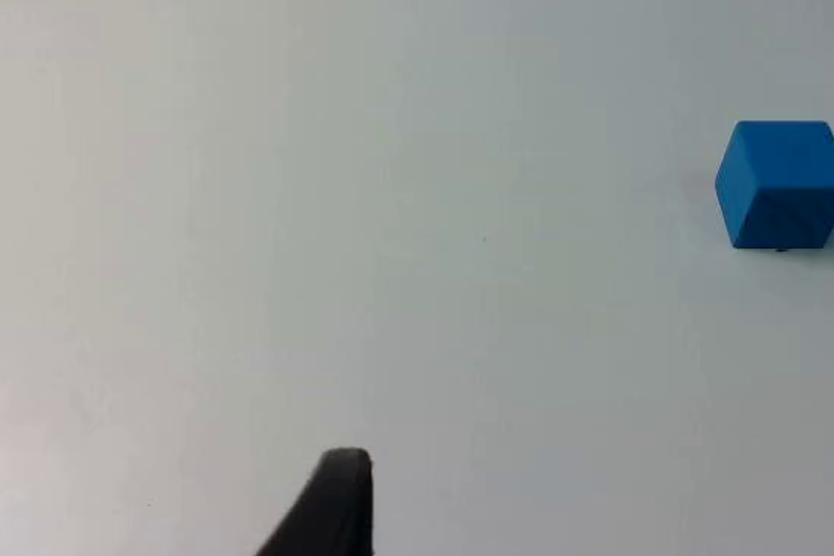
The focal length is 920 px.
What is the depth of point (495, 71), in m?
0.621
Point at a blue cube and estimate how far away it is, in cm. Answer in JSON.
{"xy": [784, 183], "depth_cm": 48.3}
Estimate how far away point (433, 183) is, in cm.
55.3
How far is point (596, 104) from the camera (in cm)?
59.6
